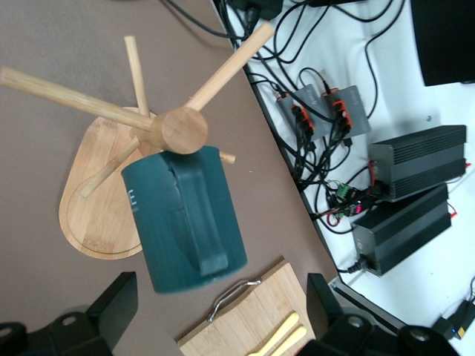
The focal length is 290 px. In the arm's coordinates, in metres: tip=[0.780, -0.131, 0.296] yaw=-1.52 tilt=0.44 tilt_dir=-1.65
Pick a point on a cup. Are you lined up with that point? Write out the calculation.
Cup: pixel (185, 215)
Going straight down, the gripper lands at: (210, 275)
Offset right in the picture ≈ -0.011 m
Offset up in the picture ≈ 0.038 m
Picture right, in the arm's axes = (cos(yaw), sin(yaw)) = (cos(-1.52), sin(-1.52)) = (0.051, -0.999)
Picture up, in the arm's axes = (-sin(yaw), cos(yaw)) = (0.999, 0.051)
Move = offset right × picture right + offset up × picture up = -0.011 × (0.051, -0.999) + 0.038 × (0.999, 0.051) = (0.037, 0.013) m
Target = tip + move = (0.780, -0.131) + (0.037, 0.013) = (0.817, -0.118) m
Distance to move = √(0.037² + 0.013²) = 0.039 m
Lined up (within 0.02 m)? 0.039 ≥ 0.02, so no
